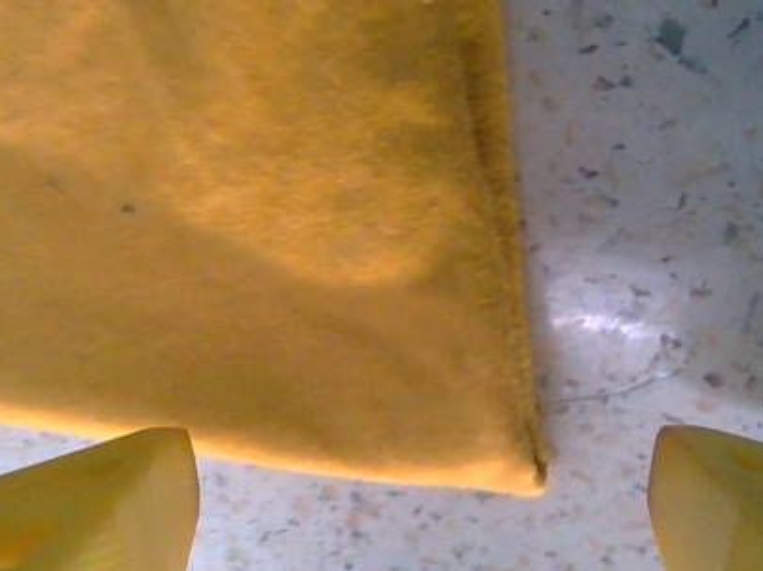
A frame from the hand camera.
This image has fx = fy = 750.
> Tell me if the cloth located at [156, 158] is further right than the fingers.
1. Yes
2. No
2
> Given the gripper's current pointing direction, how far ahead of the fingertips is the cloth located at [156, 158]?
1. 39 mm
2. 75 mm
1
